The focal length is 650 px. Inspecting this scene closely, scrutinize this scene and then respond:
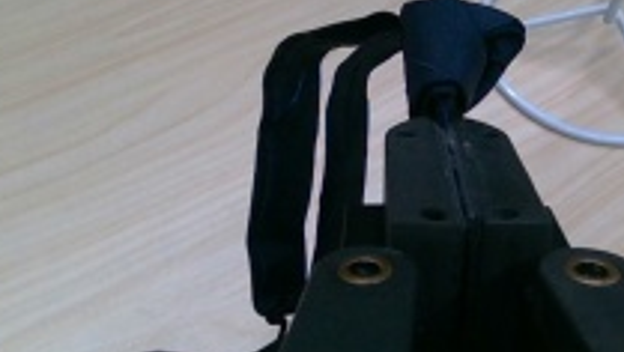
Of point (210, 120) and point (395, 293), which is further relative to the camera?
point (210, 120)

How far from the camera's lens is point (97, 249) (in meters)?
0.295

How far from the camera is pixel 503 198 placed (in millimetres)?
89

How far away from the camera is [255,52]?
0.353 m

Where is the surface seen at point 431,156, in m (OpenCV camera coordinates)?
(0.019, -0.003, 0.103)

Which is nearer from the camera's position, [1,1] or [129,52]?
[129,52]

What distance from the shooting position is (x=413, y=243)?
0.084 meters

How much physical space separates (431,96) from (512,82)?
223 millimetres

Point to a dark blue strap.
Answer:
(362,96)

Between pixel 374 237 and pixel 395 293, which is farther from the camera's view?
pixel 374 237

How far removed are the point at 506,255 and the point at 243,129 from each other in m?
0.252

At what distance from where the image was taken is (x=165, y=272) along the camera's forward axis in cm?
28.8

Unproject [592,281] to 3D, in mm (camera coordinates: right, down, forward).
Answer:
(33, 13, 73)

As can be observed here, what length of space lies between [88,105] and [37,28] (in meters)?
0.064

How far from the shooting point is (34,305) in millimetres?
283

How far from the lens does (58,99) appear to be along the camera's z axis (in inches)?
13.38

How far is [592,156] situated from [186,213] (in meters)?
0.198

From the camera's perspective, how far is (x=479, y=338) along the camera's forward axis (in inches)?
3.37
